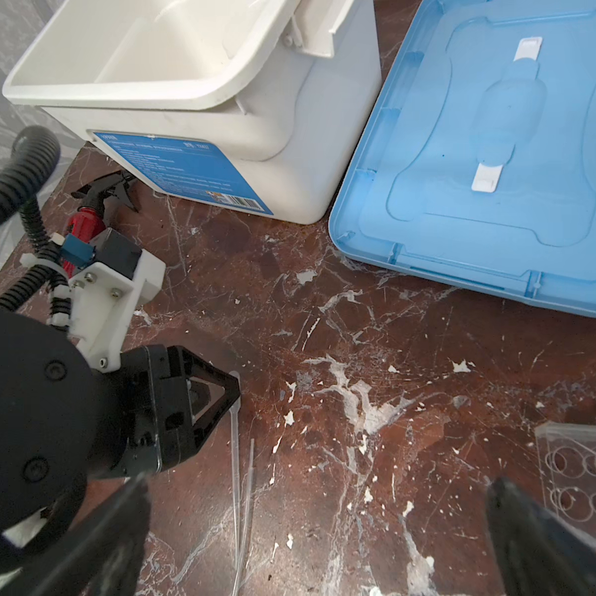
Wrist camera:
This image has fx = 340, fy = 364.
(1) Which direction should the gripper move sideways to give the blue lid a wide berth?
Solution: Left
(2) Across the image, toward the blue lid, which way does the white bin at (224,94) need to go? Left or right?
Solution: Right
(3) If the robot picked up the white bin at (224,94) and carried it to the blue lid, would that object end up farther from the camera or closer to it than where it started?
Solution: Farther
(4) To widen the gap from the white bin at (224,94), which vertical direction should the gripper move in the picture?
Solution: Down
